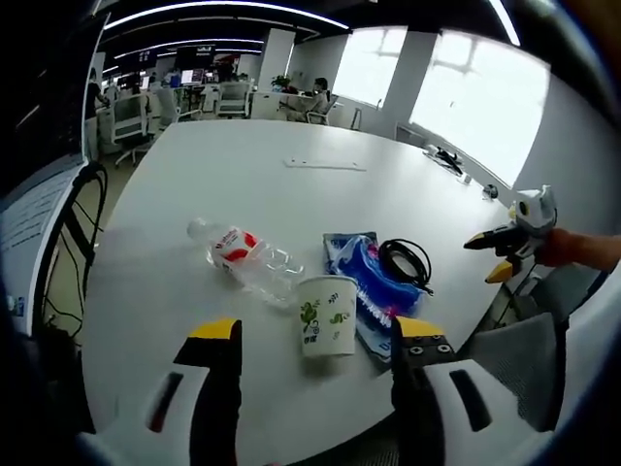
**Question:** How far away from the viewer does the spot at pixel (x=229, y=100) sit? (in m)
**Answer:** approximately 2.335 metres

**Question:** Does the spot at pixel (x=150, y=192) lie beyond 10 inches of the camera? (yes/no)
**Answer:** yes

